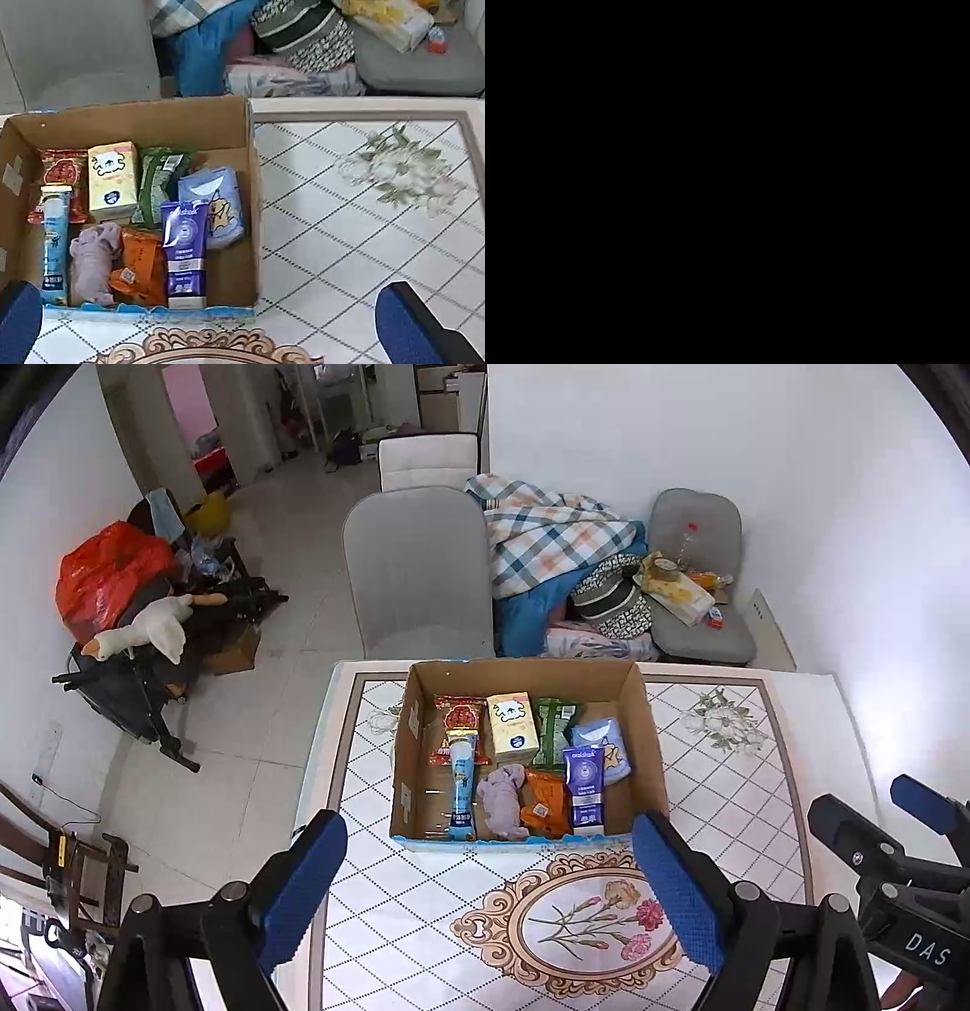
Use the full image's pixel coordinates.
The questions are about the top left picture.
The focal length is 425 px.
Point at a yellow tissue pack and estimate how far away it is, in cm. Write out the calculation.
Location: (113, 178)
Edge pixels: (112, 143), (112, 220)
Size in pixels = 220 - 143 = 77 px
Actual size ~ 10.4 cm
Distance from the camera = focal length * actual size / size in pixels = 425 * 10.4 / 77 = 57.4 cm
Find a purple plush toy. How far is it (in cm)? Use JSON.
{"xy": [94, 253], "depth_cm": 49.7}
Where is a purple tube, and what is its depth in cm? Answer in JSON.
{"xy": [185, 253], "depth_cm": 48.6}
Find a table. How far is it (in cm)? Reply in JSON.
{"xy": [417, 249], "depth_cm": 49.7}
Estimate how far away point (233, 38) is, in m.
1.059
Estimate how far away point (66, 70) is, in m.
1.064
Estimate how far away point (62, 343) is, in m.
0.483
